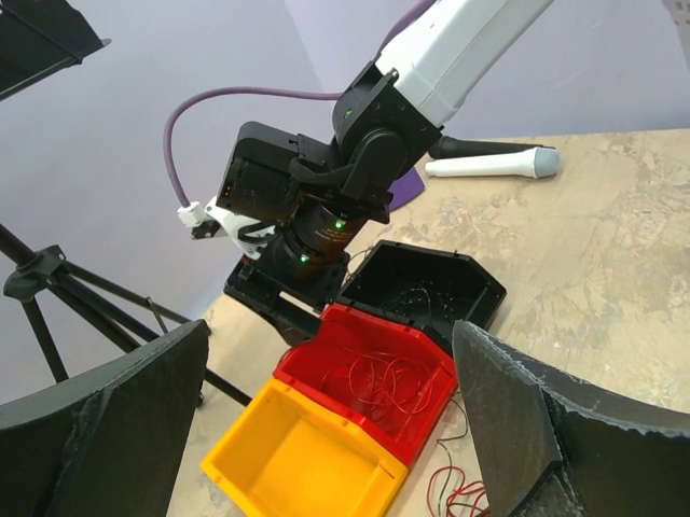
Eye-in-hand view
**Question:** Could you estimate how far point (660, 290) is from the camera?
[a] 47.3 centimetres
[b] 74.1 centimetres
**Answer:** [a]

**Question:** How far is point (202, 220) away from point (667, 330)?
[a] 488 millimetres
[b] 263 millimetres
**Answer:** [a]

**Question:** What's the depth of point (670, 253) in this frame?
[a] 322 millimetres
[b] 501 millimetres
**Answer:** [b]

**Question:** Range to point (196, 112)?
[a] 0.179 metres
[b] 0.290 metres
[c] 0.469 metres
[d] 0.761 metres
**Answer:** [d]

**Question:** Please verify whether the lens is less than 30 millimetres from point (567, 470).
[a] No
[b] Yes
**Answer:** [a]

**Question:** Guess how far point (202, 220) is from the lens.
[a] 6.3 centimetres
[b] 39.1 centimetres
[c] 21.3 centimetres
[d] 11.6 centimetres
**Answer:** [b]

